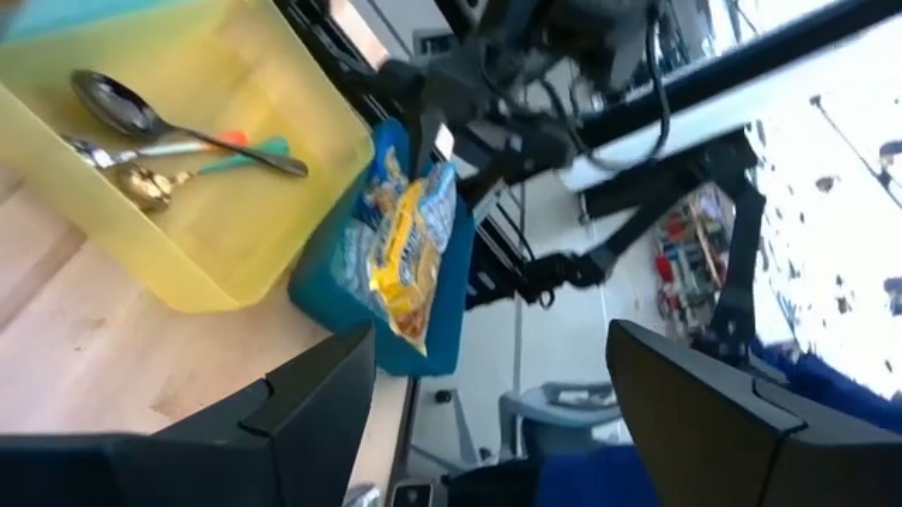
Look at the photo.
**Question:** The spoon @ (110,100): left or right of the hand?
**Answer:** Should be left.

**Question:** 0.33 metres forward along the gripper axis — would that still leave it short of the spoon @ (110,100)?
**Answer:** Nope.

